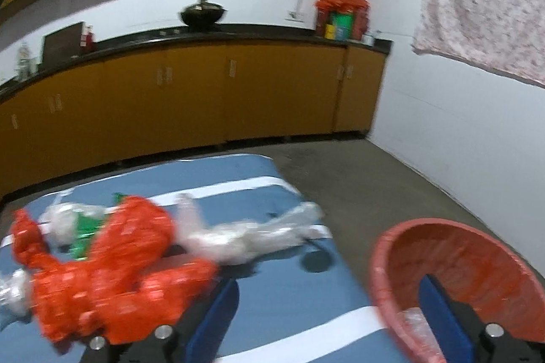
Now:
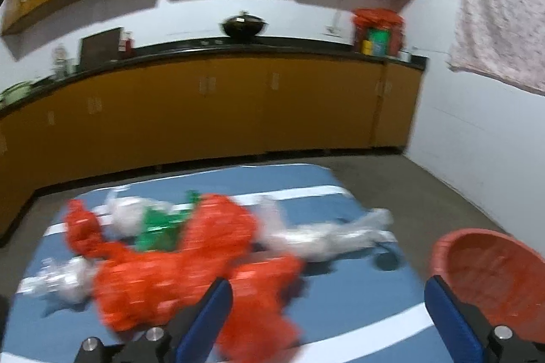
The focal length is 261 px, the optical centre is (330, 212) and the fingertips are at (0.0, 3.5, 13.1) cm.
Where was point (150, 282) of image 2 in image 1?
[70, 294]
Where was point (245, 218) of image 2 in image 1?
[158, 221]
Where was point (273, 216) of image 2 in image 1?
[190, 217]
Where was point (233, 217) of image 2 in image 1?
[140, 222]
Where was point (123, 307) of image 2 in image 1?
[52, 319]
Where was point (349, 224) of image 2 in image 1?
[272, 221]
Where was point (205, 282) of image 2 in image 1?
[111, 294]
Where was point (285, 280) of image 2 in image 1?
[193, 288]
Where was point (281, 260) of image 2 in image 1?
[191, 265]
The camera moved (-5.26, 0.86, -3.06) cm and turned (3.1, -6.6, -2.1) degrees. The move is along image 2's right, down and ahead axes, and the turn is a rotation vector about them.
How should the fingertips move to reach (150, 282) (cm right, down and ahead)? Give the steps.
Match in image 1: (70, 294)
Lens distortion: too large to triangulate
Estimated depth ~ 17.1 cm
Right of the camera ~ -14.8 cm
Down from the camera ~ 5.8 cm
From the fingertips = (right, down, depth) - fingertips = (-14.8, 5.8, 17.1) - (0.0, 3.5, 13.1) = (-14.8, 2.3, 4.0) cm
Between the fingers? no
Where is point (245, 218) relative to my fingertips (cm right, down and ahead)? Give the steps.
Match in image 1: (158, 221)
Lens distortion: too large to triangulate
Estimated depth ~ 25.4 cm
Right of the camera ~ -8.7 cm
Down from the camera ~ 0.6 cm
From the fingertips = (right, down, depth) - fingertips = (-8.7, 0.6, 25.4) - (0.0, 3.5, 13.1) = (-8.7, -2.9, 12.3) cm
Between the fingers? no
